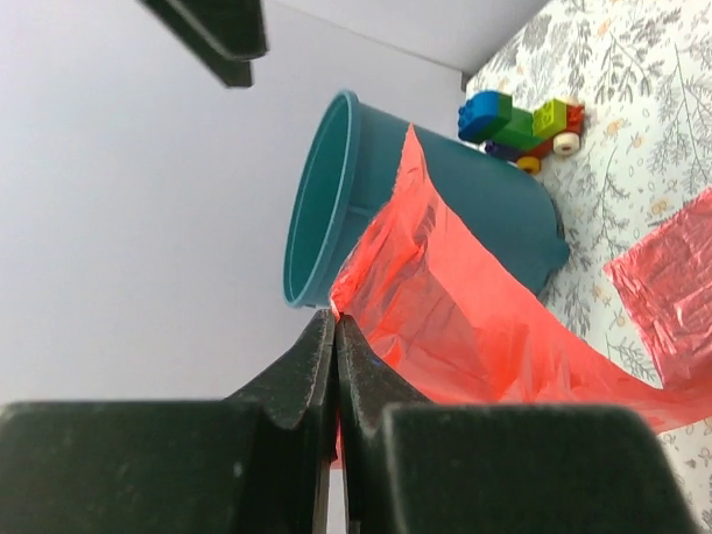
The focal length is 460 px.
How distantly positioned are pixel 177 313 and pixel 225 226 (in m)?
0.139

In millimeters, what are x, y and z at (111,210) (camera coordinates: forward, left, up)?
(608, 334, 77)

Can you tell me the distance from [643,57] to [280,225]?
1.582 ft

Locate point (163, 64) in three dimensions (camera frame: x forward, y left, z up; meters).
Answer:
(0.676, 0.291, 0.306)

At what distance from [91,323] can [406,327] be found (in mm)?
543

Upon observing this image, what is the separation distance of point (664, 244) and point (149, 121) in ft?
2.133

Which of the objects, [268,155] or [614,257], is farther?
[268,155]

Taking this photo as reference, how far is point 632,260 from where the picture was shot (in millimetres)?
432

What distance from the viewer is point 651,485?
3.1cm

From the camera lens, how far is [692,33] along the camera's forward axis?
42.4 centimetres

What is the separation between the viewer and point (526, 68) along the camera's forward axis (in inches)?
26.22

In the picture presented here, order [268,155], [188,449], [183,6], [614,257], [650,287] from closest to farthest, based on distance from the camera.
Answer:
[188,449]
[183,6]
[650,287]
[614,257]
[268,155]

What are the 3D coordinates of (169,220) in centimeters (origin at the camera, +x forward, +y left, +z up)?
(63.0, 26.1, 6.4)

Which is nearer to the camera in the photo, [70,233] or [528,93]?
[70,233]

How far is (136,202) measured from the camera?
2.037 ft

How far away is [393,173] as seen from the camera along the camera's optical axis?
425mm

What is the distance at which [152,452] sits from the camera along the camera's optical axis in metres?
0.031

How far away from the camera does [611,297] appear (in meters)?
0.446

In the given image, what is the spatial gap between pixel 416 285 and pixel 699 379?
314 mm

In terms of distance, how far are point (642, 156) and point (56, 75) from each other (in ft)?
2.427

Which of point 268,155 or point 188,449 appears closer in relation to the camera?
point 188,449

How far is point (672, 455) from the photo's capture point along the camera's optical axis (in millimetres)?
360

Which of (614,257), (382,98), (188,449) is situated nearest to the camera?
(188,449)
